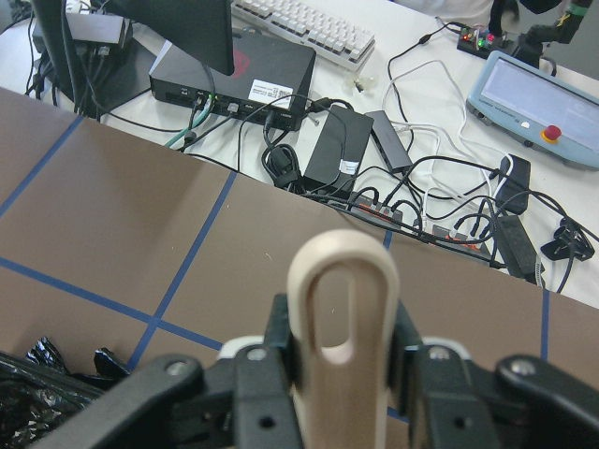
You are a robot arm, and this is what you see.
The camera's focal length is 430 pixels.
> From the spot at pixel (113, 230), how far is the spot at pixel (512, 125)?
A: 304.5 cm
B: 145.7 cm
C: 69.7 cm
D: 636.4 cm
C
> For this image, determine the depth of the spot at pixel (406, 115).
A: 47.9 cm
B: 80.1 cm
B
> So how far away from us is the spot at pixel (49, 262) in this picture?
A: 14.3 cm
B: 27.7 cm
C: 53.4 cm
C
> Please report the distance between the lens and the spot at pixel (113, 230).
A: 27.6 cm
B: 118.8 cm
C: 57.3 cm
C
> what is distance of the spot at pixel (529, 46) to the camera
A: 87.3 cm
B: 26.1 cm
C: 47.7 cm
A
